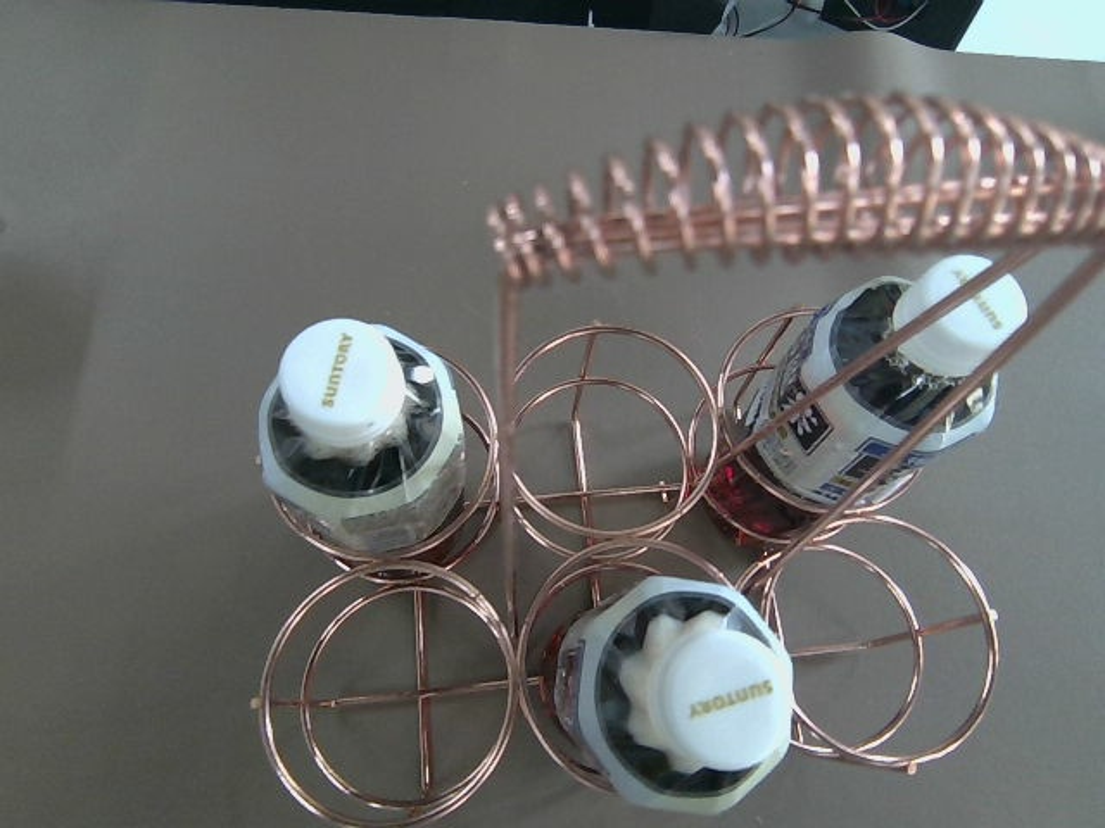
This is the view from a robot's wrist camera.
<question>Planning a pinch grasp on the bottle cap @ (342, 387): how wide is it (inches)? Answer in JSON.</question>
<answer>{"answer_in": 1.2}</answer>
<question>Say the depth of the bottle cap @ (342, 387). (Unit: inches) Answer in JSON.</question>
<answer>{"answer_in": 8.0}</answer>
